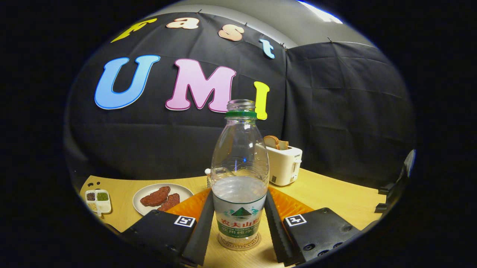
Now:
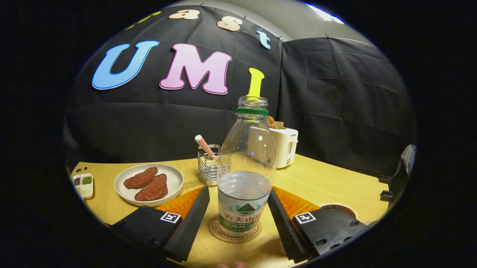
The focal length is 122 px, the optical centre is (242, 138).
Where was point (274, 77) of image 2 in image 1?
[280, 89]
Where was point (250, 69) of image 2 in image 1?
[255, 83]
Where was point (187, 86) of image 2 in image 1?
[193, 106]
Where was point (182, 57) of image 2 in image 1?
[185, 74]
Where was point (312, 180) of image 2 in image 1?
[313, 197]
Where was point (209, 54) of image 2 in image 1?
[213, 70]
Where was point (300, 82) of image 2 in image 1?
[306, 93]
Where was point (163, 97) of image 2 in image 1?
[170, 118]
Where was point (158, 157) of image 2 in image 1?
[169, 176]
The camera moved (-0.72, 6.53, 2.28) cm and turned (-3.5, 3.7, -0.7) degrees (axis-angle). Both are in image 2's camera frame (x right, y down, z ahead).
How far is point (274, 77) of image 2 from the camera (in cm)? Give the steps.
In image 1: (280, 89)
Lens distortion: too large to triangulate
Depth ≈ 91.4 cm
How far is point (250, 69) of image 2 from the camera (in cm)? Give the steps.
In image 1: (255, 83)
Lens distortion: too large to triangulate
Depth ≈ 70.2 cm
